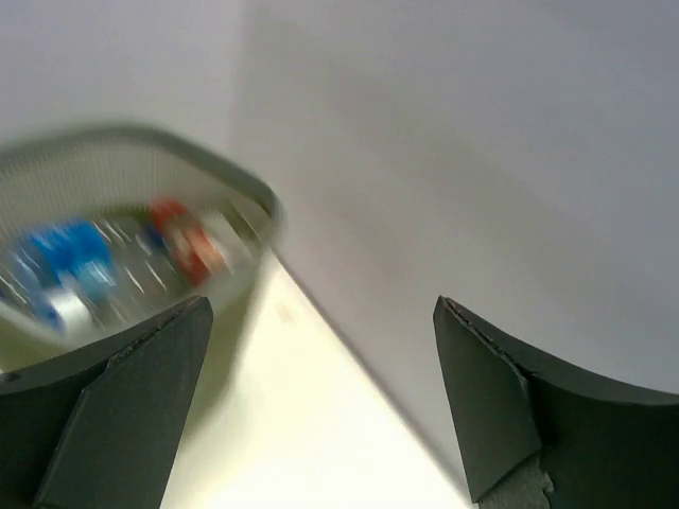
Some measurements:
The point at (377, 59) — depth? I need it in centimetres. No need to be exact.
48 cm
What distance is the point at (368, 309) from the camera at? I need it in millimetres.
625 mm
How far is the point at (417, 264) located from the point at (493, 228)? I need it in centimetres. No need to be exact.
12 cm
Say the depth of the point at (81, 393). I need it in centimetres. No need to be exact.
8 cm
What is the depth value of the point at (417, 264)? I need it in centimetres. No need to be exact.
52 cm
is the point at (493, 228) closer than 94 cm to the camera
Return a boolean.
True
